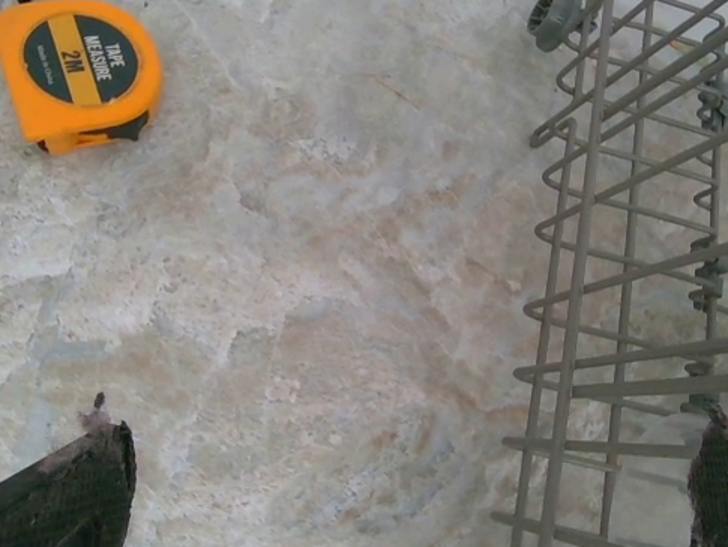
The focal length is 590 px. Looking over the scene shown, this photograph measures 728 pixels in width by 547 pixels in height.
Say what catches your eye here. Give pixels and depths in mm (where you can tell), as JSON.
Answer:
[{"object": "orange tape measure", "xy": [75, 68], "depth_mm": 238}, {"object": "rack", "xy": [679, 266]}]

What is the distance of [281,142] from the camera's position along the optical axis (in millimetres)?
283

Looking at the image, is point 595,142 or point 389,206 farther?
point 389,206

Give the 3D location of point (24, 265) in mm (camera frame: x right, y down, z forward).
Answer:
(-130, -3, 235)

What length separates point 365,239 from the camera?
285 mm

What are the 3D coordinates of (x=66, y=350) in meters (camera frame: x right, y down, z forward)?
(-0.113, 0.029, 0.233)

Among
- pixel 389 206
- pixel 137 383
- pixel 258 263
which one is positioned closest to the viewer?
pixel 137 383

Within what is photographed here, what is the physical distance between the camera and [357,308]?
0.275 m

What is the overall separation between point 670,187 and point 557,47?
0.115 m

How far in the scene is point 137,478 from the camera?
9.06 inches

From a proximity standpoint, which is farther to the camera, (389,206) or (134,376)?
(389,206)

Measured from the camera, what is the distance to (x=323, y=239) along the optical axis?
0.911ft

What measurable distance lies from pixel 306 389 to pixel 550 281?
139 millimetres

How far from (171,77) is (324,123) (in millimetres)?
73

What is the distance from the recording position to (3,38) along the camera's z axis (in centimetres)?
23.4

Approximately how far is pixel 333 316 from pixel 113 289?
0.302ft

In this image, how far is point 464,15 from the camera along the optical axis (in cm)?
34.0

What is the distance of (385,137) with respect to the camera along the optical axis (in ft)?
0.990
